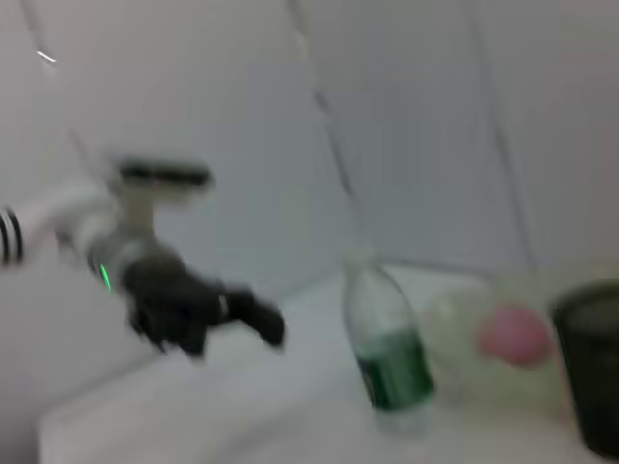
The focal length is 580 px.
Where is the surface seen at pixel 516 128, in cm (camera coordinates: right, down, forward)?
(23.2, -12.2, 68.2)

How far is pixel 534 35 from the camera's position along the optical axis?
24.24 inches

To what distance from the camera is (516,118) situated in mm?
677

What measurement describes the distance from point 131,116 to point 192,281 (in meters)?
0.51

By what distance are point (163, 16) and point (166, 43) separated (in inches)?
1.61

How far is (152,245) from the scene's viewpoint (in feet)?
1.81

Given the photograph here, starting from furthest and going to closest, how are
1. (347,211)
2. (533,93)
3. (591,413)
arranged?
(347,211), (533,93), (591,413)

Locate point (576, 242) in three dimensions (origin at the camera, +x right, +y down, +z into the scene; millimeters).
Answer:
(294, 10, 666)

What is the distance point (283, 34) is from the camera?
1010 mm

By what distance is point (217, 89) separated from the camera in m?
0.97

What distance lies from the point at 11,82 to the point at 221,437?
1.929 ft

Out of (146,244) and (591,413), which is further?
(146,244)

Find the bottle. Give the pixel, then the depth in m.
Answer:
(388, 349), 0.475 m

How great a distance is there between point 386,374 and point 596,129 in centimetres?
33.5

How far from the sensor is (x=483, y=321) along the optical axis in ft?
1.97

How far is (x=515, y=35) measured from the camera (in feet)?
2.08

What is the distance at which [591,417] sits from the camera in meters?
0.39
